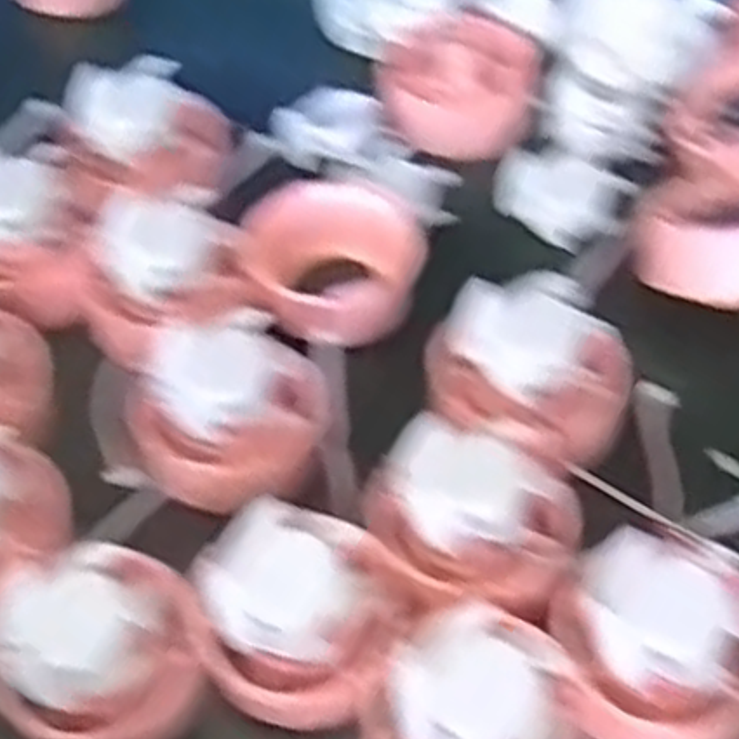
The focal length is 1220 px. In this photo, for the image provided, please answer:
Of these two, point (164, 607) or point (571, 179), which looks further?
point (571, 179)

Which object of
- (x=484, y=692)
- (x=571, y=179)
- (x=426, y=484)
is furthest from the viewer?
(x=571, y=179)

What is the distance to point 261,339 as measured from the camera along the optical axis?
362 millimetres

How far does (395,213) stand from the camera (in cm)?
43.5

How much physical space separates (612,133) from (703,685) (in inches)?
8.70

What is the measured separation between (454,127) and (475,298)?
0.330ft

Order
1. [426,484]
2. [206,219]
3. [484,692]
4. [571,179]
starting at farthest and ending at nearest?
[571,179], [206,219], [426,484], [484,692]

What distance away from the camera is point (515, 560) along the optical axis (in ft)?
1.099

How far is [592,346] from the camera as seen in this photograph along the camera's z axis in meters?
0.363

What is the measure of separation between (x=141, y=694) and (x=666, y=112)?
0.907 ft

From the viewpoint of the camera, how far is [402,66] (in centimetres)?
46.1

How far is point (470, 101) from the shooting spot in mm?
449

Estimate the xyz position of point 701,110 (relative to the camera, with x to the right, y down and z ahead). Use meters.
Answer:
(0.117, -0.091, 0.442)

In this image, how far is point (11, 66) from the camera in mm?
546

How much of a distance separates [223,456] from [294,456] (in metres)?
0.022

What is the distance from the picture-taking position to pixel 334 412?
37.3 centimetres

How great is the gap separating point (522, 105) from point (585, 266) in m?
0.074

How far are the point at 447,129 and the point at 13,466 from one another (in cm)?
20.0

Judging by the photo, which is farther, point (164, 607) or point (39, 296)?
point (39, 296)

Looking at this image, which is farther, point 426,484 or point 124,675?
point 426,484

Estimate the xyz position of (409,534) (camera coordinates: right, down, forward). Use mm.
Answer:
(11, 46, 341)

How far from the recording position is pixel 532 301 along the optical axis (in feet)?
1.202

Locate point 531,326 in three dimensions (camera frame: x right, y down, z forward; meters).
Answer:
(0.048, -0.013, 0.365)
